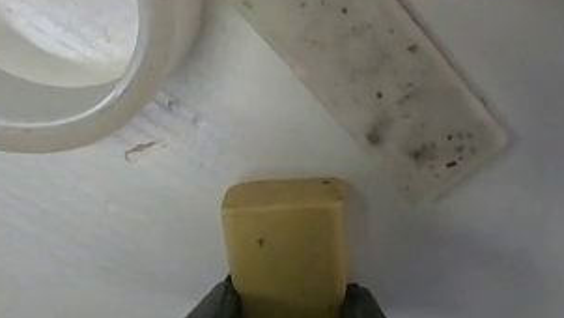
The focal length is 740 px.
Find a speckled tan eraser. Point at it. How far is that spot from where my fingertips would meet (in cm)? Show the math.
Where the fingertips would meet: pixel (291, 304), depth: about 14.9 cm
Speckled tan eraser: pixel (286, 225), depth: about 12.9 cm
Ahead = object depth - fingertip depth = 12.9 - 14.9 = -2.0 cm
Right of the fingertips: about 0.0 cm
Down from the fingertips: about -1.6 cm
Straight-line distance = sqrt(ahead^2 + right^2 + down^2) = sqrt((-2.0)^2 + 0.0^2 + (-1.6)^2) = 2.6 cm
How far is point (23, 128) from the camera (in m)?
0.119
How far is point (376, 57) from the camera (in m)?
0.119
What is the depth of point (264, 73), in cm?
13.1
